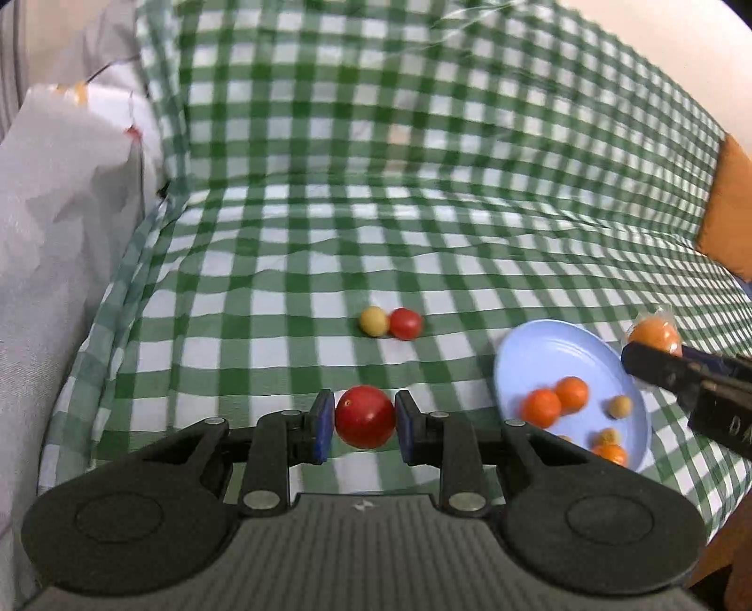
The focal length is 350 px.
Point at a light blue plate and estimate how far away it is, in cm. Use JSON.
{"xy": [539, 353], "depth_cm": 34.4}
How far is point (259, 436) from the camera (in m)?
0.084
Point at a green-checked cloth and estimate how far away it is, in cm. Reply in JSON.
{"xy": [484, 168], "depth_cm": 55.6}
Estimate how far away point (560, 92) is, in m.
0.477
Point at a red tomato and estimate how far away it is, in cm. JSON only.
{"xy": [364, 414], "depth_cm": 13.2}
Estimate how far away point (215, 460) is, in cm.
7.5
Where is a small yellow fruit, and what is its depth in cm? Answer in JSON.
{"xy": [374, 321], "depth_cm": 33.5}
